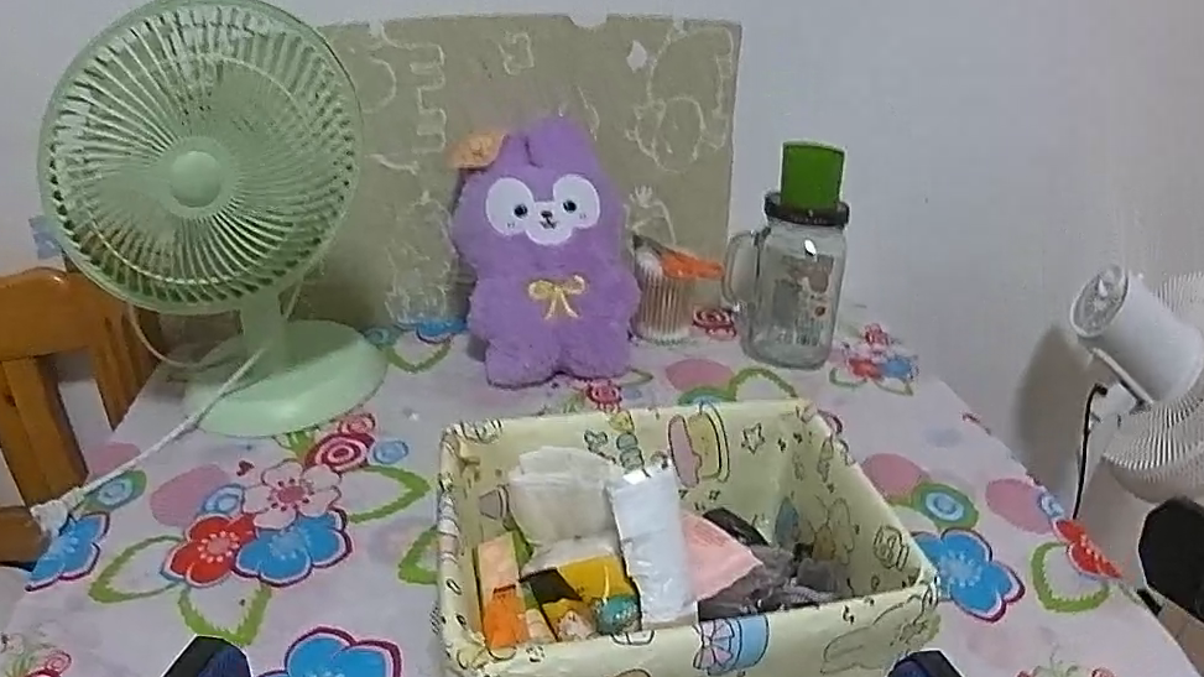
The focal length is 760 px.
**Which edge should a side-to-side scan start from, left or right, if the purple plush toy is meant to come ahead of the green desk fan?**
right

**If the purple plush toy is towed to the right on screen, is it being pulled toward the green desk fan?**
no

